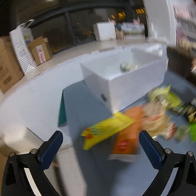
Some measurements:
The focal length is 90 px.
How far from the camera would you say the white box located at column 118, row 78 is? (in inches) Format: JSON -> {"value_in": 8.0}
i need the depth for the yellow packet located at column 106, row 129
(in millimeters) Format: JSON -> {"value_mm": 205}
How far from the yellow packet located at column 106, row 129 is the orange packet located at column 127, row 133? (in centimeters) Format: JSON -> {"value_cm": 4.9}
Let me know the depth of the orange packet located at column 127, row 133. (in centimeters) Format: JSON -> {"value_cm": 18.3}
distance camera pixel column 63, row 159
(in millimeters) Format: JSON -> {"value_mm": 719}
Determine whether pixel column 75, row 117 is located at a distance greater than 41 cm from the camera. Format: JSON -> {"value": false}
